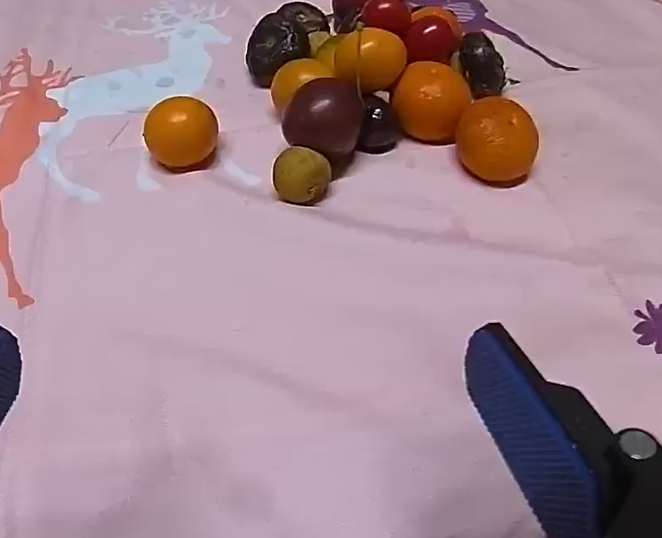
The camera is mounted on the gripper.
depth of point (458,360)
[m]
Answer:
It's about 0.202 m away.
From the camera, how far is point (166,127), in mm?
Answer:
Somewhere near 259 mm.
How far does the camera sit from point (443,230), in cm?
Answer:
I'd say 25.1 cm.
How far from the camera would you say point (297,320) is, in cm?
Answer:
Its depth is about 21.7 cm.
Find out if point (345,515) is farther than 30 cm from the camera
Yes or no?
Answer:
No
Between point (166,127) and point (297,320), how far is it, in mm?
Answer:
About 122 mm.
